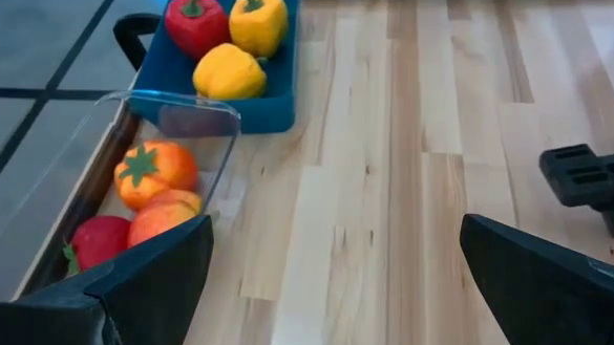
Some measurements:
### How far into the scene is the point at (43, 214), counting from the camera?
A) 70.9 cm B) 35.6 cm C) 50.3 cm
B

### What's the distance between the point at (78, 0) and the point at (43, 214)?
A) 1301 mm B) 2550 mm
B

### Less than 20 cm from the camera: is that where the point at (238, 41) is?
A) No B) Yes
A

